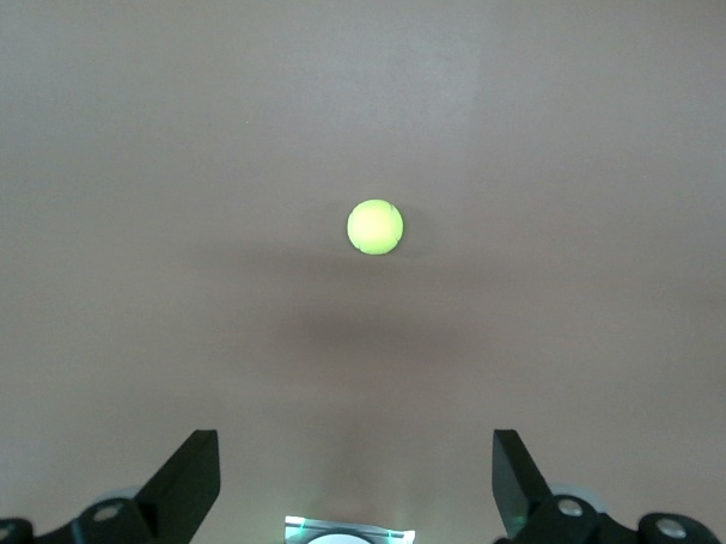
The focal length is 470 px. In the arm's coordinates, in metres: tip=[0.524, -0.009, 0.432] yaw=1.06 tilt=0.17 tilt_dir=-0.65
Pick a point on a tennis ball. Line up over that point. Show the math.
Tennis ball: at (376, 224)
Going straight down, the gripper lands at: (384, 232)
Error right in the image ≈ -0.010 m
Error up in the image ≈ 0.009 m
Image right, in the arm's axes = (cos(yaw), sin(yaw)) = (cos(1.06), sin(1.06)) = (0.489, 0.872)
Image up, in the arm's axes = (-sin(yaw), cos(yaw)) = (-0.872, 0.489)
Move = error right × image right + error up × image up = -0.010 × (0.489, 0.872) + 0.009 × (-0.872, 0.489) = (-0.013, -0.004) m
New position = tip + move = (0.524, -0.009) + (-0.013, -0.004) = (0.511, -0.013) m
Distance to move = √((-0.013)² + (-0.004)²) = 0.014 m
Lined up already (within 0.02 m)? 0.014 < 0.02, so yes
